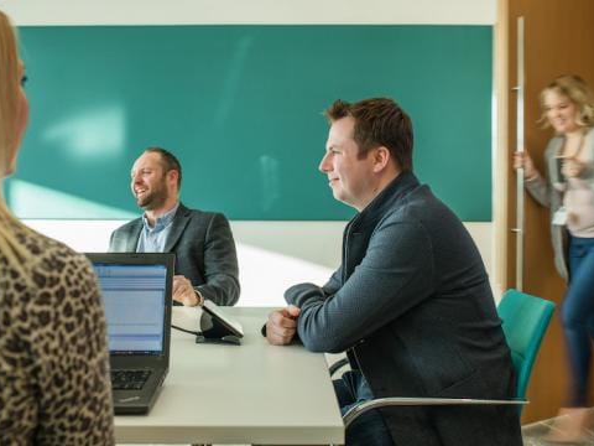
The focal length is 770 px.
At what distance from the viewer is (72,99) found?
4.59 m

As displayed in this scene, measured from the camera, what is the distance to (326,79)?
179 inches

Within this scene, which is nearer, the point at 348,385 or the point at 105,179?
the point at 348,385

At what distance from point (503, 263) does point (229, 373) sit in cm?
241

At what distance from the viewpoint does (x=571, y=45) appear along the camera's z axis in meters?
3.71

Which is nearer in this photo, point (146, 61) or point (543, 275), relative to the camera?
point (543, 275)

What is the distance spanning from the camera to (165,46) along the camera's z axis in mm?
4573

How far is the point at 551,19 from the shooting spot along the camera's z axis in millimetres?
3682

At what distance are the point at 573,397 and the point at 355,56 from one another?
224 cm

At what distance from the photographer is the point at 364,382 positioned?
207 centimetres

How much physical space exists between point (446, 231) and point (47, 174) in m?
3.33

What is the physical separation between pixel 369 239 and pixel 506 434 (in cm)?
59

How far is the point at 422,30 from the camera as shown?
4.52 meters

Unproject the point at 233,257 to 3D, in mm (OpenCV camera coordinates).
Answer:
(-270, 144, 3254)

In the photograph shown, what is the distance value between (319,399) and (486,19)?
3.56m

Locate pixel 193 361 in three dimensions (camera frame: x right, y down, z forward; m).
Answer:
(-0.25, 0.33, 1.82)

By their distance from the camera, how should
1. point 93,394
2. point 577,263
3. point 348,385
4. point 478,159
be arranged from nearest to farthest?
1. point 93,394
2. point 348,385
3. point 577,263
4. point 478,159

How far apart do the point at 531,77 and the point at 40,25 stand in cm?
285

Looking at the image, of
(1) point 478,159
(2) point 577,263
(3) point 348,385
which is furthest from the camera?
(1) point 478,159

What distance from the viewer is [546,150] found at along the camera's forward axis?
3672 mm

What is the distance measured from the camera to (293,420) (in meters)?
1.32

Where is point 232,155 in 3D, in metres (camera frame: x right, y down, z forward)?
(-0.39, -0.40, 4.58)
